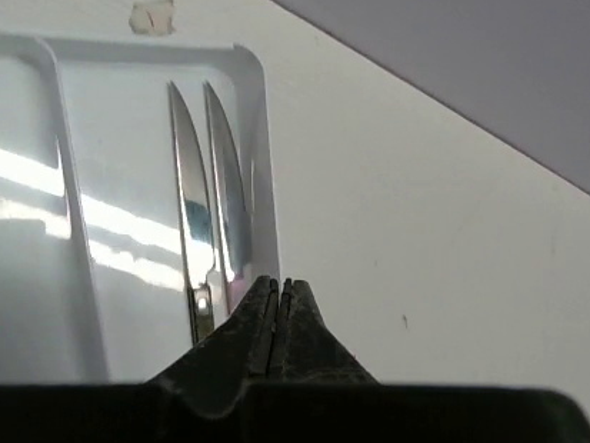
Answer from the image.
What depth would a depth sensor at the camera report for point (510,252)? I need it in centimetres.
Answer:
Estimated at 46.5 cm.
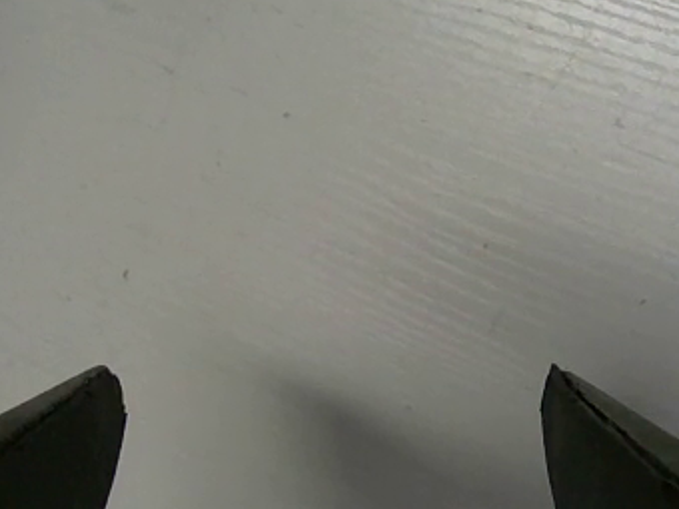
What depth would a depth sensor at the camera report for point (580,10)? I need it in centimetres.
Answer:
Estimated at 18.6 cm.
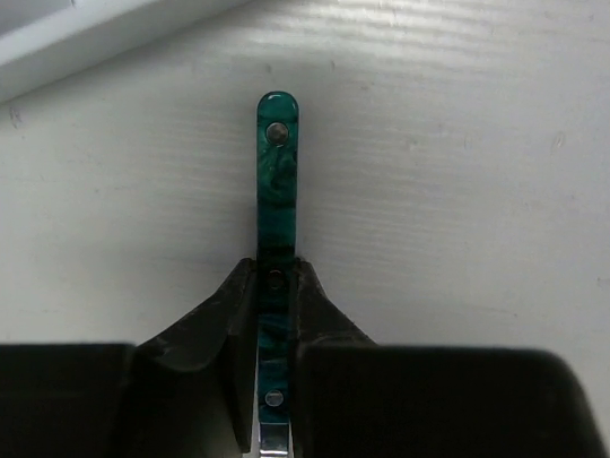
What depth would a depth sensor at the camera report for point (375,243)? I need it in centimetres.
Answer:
Estimated at 14.6 cm.
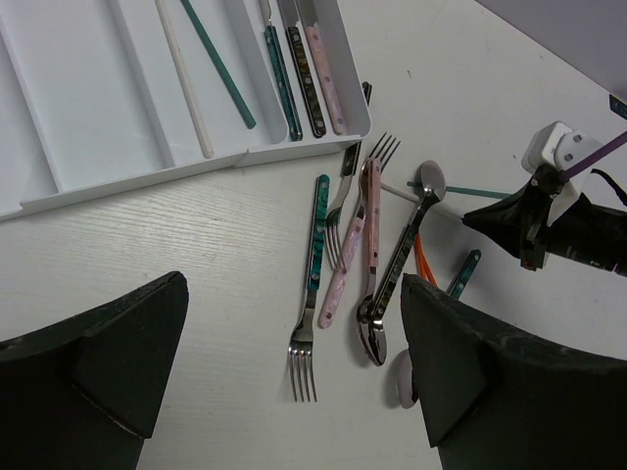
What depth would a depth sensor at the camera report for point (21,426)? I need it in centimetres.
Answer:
Estimated at 6.5 cm.
